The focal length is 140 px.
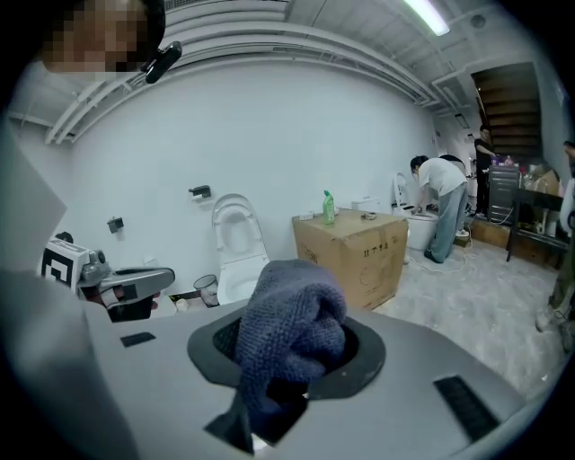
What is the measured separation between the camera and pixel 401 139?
1468mm

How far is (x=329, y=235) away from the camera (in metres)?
0.677

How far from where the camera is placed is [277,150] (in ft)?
3.786

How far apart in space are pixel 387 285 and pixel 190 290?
1.833 metres

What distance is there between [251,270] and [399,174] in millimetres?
2198

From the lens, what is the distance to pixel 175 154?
36.57 inches

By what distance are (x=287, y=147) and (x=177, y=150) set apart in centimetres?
103.0

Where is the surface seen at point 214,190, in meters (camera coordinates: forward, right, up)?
(1.104, -0.663, 0.359)

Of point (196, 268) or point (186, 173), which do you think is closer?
point (186, 173)

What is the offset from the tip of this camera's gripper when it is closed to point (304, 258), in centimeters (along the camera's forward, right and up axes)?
(109.8, 14.9, -19.4)

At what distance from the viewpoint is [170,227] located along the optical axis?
3.481ft

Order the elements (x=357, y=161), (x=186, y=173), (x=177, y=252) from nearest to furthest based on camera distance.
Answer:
(x=186, y=173), (x=177, y=252), (x=357, y=161)

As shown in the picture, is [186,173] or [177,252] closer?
[186,173]

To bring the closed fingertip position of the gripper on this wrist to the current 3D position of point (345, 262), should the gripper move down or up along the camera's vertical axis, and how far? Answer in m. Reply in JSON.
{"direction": "down", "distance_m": 0.104}

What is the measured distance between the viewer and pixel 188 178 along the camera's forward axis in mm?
1016

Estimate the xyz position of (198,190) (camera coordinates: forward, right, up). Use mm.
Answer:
(1006, -766, 340)

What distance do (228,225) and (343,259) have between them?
846mm

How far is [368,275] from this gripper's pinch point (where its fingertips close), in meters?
0.757

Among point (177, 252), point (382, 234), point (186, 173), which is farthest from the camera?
point (177, 252)

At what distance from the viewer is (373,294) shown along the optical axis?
0.735m

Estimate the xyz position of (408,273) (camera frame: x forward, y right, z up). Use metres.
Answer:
(1.036, 1.167, -0.415)

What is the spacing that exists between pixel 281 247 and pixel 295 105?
1.470 meters

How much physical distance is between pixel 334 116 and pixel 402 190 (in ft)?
4.405

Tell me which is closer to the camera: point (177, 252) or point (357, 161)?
point (177, 252)

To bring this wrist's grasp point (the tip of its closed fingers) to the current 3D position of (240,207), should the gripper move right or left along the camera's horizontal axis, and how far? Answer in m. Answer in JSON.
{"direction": "left", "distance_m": 0.347}

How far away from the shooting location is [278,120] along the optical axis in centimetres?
108.6

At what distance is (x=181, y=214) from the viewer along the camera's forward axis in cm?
106.7
